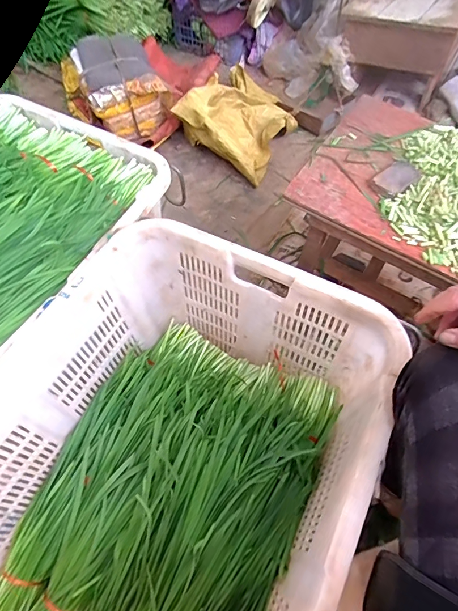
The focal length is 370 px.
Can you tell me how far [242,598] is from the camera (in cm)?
53.4

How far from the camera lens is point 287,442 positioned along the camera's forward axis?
1.909 feet

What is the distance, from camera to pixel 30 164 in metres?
0.730

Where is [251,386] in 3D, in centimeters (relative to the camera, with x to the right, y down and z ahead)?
(4.4, 16.0, 73.9)

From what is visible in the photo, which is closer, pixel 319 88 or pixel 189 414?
pixel 189 414

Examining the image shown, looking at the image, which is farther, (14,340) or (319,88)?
(319,88)

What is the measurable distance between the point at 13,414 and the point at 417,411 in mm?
520

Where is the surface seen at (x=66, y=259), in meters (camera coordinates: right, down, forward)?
(-0.263, -0.074, 0.601)

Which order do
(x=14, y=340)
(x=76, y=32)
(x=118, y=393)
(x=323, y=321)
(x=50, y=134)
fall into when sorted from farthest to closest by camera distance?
(x=76, y=32) → (x=50, y=134) → (x=118, y=393) → (x=323, y=321) → (x=14, y=340)

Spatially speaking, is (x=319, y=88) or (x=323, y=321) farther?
(x=319, y=88)

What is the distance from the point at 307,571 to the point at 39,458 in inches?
17.95

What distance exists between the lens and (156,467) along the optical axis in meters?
0.596

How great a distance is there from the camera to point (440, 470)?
0.342 metres

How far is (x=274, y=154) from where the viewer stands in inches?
55.77

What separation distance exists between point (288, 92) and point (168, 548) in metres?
1.897

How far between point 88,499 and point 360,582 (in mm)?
424

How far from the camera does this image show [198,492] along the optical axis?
0.550m

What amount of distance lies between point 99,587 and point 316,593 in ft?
1.269

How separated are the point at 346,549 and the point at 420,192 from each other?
0.561 meters

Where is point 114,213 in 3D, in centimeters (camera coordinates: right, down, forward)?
(-21.1, -16.8, 68.6)

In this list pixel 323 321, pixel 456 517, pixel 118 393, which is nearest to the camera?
pixel 456 517

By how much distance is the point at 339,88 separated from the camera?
153.5 centimetres

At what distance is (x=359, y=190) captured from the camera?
2.193 ft
